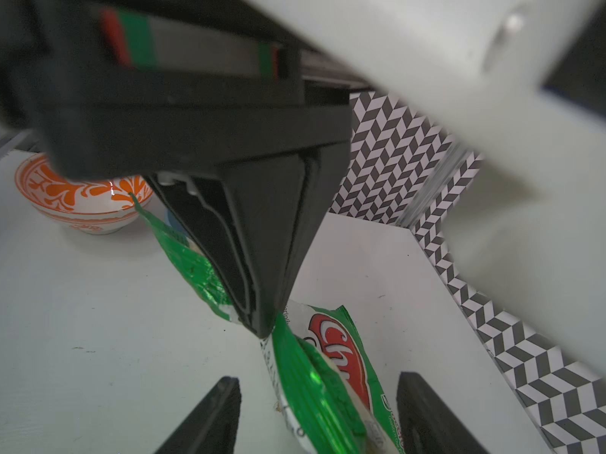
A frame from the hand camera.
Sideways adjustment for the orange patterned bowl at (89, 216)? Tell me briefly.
Estimate: 0.242 m left.

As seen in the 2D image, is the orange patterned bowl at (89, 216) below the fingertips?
No.

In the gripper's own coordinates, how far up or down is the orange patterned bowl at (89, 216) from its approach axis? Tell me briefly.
You'd move 0.023 m down.

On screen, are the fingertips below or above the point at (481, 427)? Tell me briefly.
The fingertips appear above the point at (481, 427) in the picture.

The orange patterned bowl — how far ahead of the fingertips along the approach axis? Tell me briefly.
I'd say 0.200 m.

